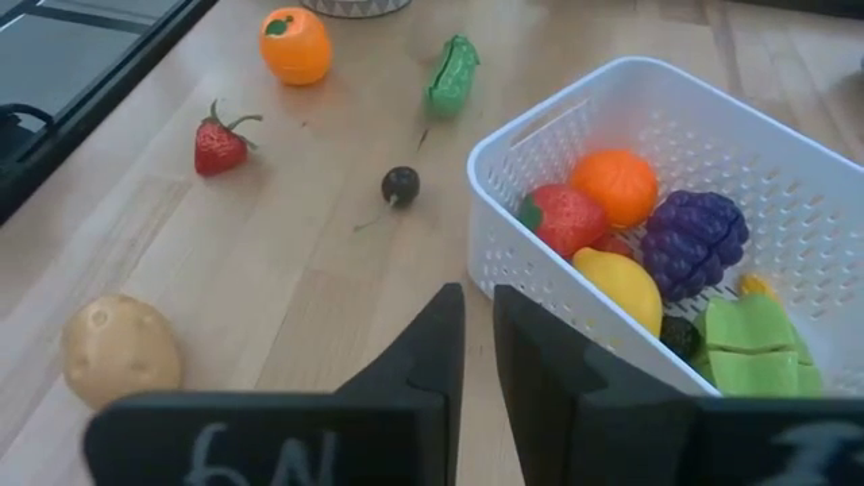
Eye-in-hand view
Would pushing the vegetable seen at <446, 93> to the left, as seen from the camera, move it toward the red strawberry seen at <220, 146>? -> yes
If the photo were cut along a vertical line running between the red strawberry seen at <220, 146> and the vegetable seen at <446, 93>, which piece would hold the red strawberry seen at <220, 146>, the right or left one? -> left
If this photo were flipped upside down, would the tan potato-shaped toy seen at <122, 355> appear below the red strawberry seen at <220, 146>? -> no
If you counted objects on each side of the photo's vertical midline, which side's count, right or left, would include the tan potato-shaped toy seen at <122, 355>? -> left
